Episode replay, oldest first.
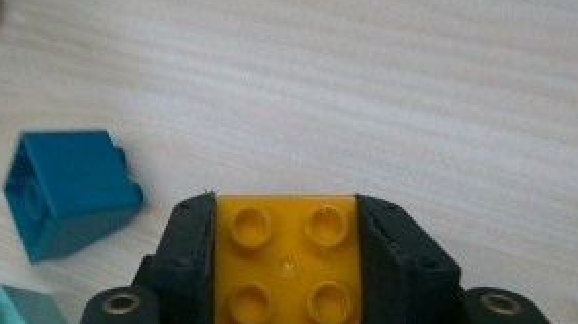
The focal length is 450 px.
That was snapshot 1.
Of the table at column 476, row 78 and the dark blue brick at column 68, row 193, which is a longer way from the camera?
table
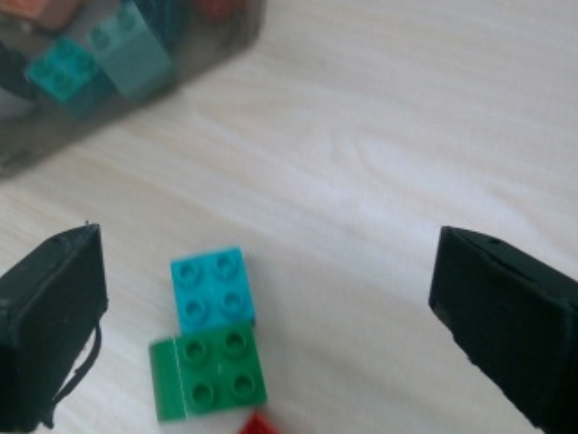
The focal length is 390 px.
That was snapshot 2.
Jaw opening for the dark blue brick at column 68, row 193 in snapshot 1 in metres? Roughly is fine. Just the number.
0.04
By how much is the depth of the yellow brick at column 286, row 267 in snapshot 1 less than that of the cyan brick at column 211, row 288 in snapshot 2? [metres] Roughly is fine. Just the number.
0.07
